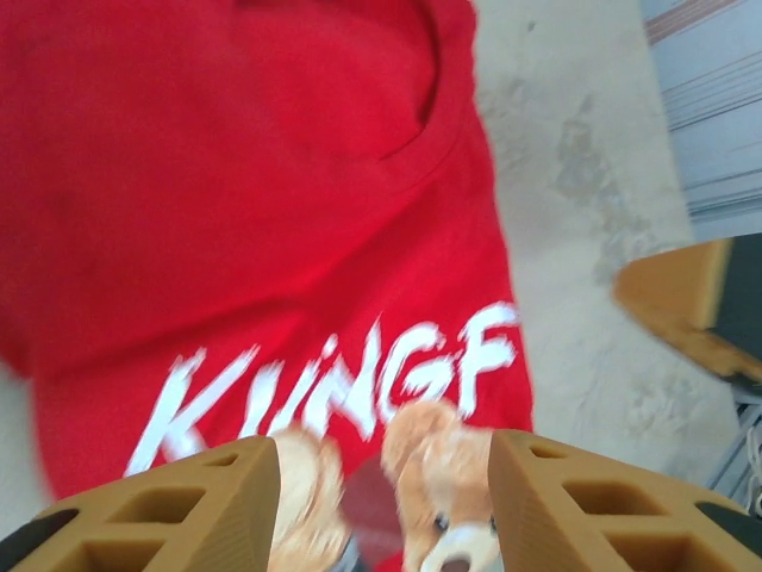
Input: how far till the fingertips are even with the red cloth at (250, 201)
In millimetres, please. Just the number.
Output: 126
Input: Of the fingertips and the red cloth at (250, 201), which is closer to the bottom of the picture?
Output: the fingertips
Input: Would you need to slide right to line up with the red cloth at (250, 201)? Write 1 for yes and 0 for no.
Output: 0
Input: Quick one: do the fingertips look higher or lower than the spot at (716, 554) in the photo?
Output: higher
